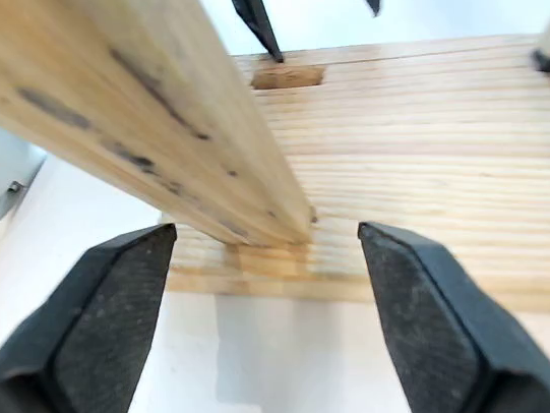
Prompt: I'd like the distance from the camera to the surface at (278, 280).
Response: 12.6 centimetres.

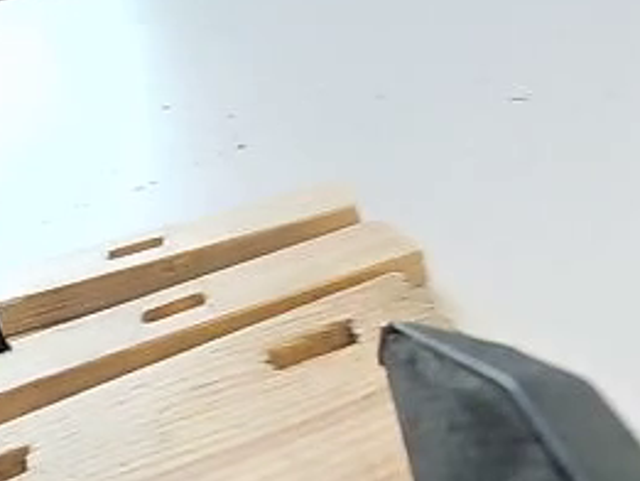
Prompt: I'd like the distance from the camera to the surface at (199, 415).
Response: 26.1 centimetres.

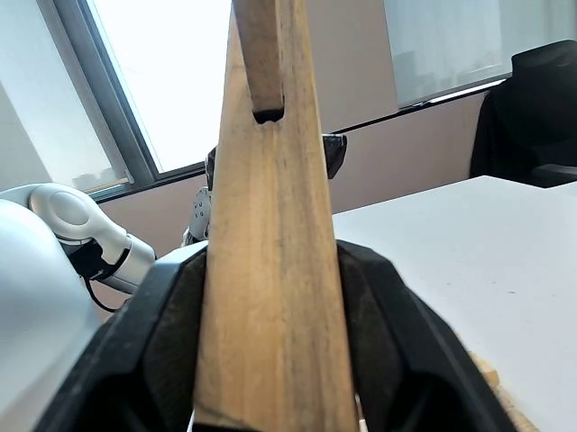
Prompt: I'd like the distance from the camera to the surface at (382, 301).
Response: 6.1 centimetres.

